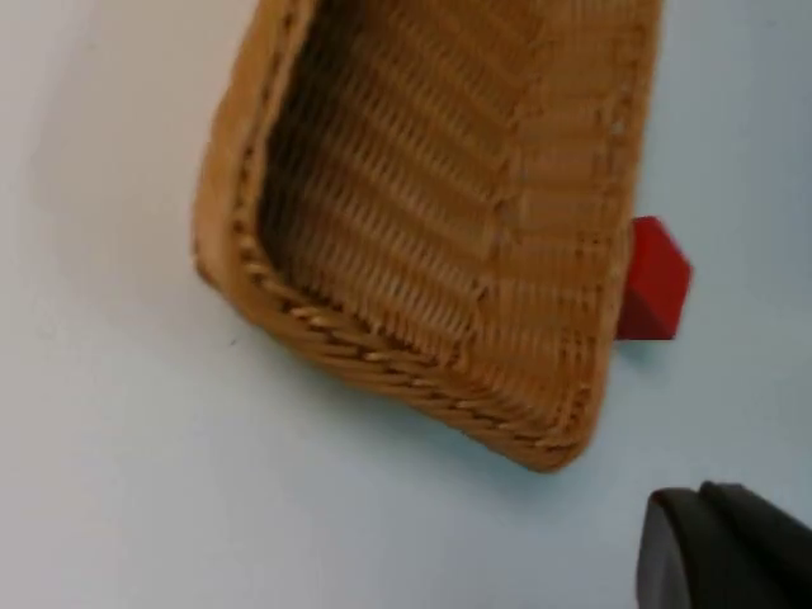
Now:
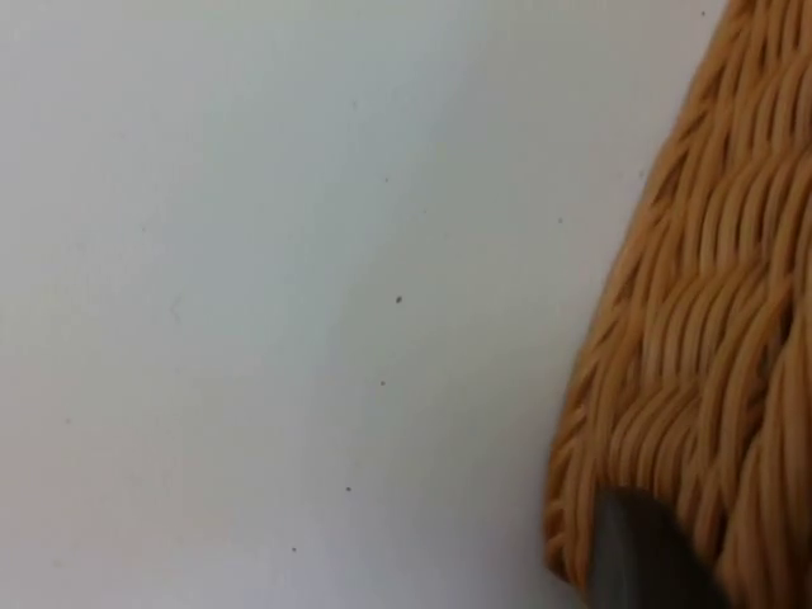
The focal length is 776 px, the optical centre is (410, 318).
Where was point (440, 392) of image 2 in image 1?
[118, 102]
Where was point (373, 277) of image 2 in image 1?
[72, 28]
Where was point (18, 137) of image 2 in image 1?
out of view
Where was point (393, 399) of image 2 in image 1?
[86, 96]
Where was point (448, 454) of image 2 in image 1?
[124, 138]
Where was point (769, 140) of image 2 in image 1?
out of view
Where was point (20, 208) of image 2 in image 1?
out of view
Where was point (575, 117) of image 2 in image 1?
out of view
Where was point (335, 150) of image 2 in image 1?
out of view
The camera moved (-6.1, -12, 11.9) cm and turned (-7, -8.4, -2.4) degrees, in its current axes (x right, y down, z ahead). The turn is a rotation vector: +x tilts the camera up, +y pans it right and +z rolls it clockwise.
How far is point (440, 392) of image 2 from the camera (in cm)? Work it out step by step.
In image 1: (118, 102)
Lens distortion: small
Corrected for the turn = (118, 102) rotated by (7, 8.4, 2.4) degrees = (244, -2)
Parallax in y = -2 - 392 = -394 px
Pixels from centre = -2 - 318 = -320 px
Depth = (focal length * move down - pixels from centre * move ahead) / parallax = (776 * (-12) - (-320) * 11.9) / (-394) = (-9312 - (-3808)) / (-394) = -5504 / (-394) = 14.0 cm
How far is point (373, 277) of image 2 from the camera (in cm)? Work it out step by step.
In image 1: (72, 28)
Lens distortion: small
Corrected for the turn = (72, 28) rotated by (7, 8.4, 2.4) degrees = (200, -79)
Parallax in y = -79 - 277 = -356 px
Pixels from centre = -79 - 318 = -397 px
Depth = (focal length * move down - pixels from centre * move ahead) / parallax = (776 * (-12) - (-397) * 11.9) / (-356) = (-9312 - (-4724.3)) / (-356) = -4587.7 / (-356) = 12.9 cm
